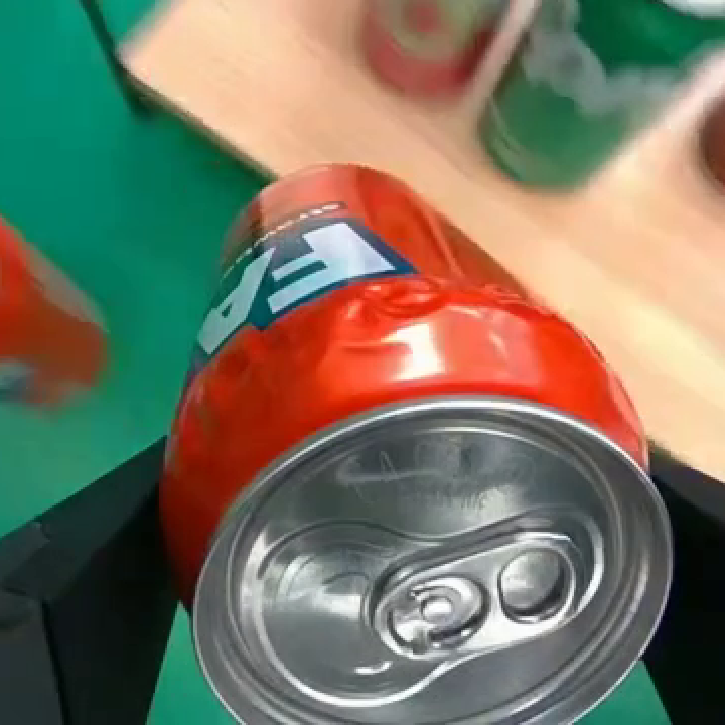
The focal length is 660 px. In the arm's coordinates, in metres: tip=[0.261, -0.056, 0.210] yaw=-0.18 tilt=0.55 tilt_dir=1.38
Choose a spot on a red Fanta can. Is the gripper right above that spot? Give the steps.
Red Fanta can: at (409, 464)
Spot straight below the gripper: (409, 467)
Gap right in the image ≈ -0.004 m
Gap up in the image ≈ -0.001 m
Image right, in the arm's axes = (cos(yaw), sin(yaw)) = (cos(-0.18), sin(-0.18)) = (0.984, -0.179)
Image up, in the arm's axes = (-sin(yaw), cos(yaw)) = (0.179, 0.984)
Move = gap right × image right + gap up × image up = -0.004 × (0.984, -0.179) + (-0.001) × (0.179, 0.984) = (-0.004, 0.000) m
Target = tip + move = (0.261, -0.056) + (-0.004, 0.000) = (0.257, -0.056) m
Length of the move = √((-0.004)² + 0.000²) = 0.004 m
Lined up (within 0.02 m)? 0.004 < 0.02, so yes
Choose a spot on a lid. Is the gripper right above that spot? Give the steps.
Lid: at (440, 574)
Spot straight below the gripper: (409, 467)
Gap right in the image ≈ 0.000 m
Gap up in the image ≈ -0.012 m
Image right, in the arm's axes = (cos(yaw), sin(yaw)) = (cos(-0.18), sin(-0.18)) = (0.984, -0.179)
Image up, in the arm's axes = (-sin(yaw), cos(yaw)) = (0.179, 0.984)
Move = gap right × image right + gap up × image up = 0.000 × (0.984, -0.179) + (-0.012) × (0.179, 0.984) = (-0.002, -0.012) m
Target = tip + move = (0.261, -0.056) + (-0.002, -0.012) = (0.259, -0.068) m
Length of the move = √((-0.002)² + (-0.012)²) = 0.012 m
Lined up (within 0.02 m)? 0.012 < 0.02, so yes
